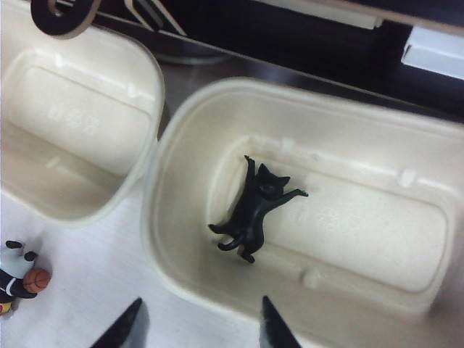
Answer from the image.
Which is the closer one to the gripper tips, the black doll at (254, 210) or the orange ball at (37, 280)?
black doll
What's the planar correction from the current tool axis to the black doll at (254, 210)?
18 mm right; 37 mm down
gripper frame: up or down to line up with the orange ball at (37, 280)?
down
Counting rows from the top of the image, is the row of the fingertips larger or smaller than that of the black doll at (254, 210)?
larger
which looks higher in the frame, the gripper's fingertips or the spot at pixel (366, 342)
the gripper's fingertips
